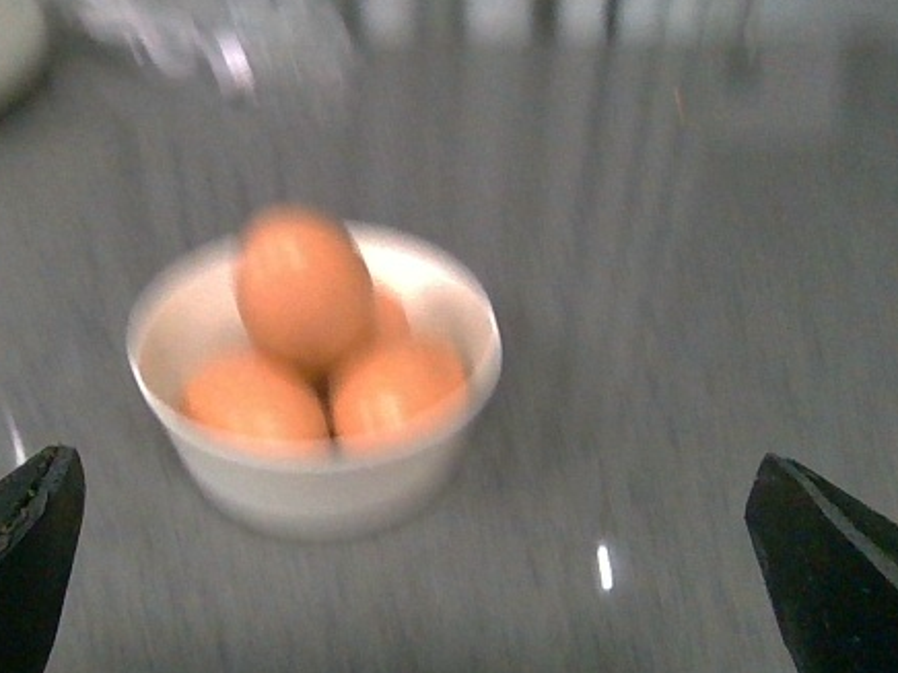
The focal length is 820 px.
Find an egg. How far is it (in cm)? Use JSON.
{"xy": [301, 272], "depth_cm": 24.8}
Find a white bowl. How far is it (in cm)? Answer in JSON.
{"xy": [182, 320], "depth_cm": 28.9}
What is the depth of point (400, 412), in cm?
24.5
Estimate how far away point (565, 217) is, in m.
0.423
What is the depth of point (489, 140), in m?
0.506
